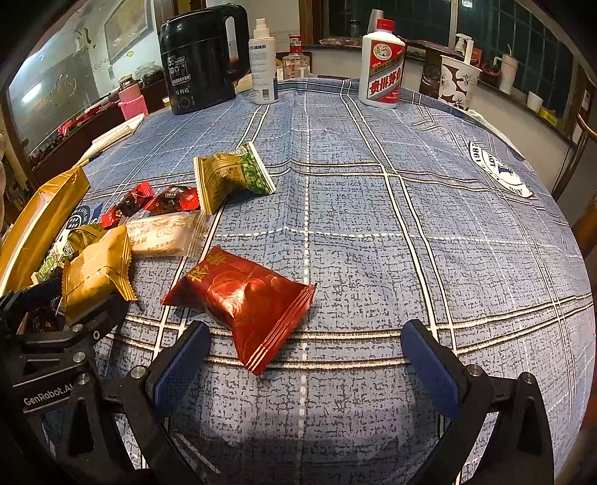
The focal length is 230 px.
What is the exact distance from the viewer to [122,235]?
0.13 m

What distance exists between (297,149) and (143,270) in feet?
0.61

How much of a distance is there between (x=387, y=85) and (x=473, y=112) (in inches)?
8.27

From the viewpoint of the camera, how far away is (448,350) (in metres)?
0.07

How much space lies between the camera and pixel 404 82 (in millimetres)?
934

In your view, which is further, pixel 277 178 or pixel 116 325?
pixel 277 178

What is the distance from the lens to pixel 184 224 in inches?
5.78

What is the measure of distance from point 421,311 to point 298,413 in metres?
0.09

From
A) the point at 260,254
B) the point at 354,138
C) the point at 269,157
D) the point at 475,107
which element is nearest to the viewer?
the point at 260,254

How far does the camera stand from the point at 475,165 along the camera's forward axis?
228mm

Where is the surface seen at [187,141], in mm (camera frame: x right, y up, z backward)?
(-163, 159, -260)

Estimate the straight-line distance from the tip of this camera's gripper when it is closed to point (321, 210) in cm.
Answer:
7.9

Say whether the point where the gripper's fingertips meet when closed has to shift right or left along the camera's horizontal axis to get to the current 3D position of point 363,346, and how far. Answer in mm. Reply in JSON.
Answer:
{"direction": "right", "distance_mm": 29}

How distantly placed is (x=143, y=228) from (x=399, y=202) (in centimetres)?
20.6

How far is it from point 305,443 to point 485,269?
0.16 meters

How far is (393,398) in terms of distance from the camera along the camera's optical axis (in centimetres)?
9.0

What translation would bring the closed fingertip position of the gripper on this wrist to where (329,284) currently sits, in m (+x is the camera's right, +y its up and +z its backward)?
(0.013, 0.021, 0.000)

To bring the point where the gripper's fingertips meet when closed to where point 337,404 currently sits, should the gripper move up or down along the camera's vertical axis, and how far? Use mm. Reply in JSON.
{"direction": "down", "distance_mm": 32}

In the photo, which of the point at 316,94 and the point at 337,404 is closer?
the point at 337,404

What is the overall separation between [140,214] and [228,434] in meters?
0.19

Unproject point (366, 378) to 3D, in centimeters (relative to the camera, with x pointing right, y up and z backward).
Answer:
(3.0, -5.9, -9.8)

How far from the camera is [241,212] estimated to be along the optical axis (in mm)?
166

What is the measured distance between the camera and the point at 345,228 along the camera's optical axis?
0.506ft

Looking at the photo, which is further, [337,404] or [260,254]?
[260,254]

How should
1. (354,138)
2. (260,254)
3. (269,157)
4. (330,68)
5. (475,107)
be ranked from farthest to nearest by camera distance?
(330,68) → (475,107) → (354,138) → (269,157) → (260,254)

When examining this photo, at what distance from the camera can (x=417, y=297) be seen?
123mm

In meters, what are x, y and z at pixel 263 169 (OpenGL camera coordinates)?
(-0.031, 0.067, -0.167)
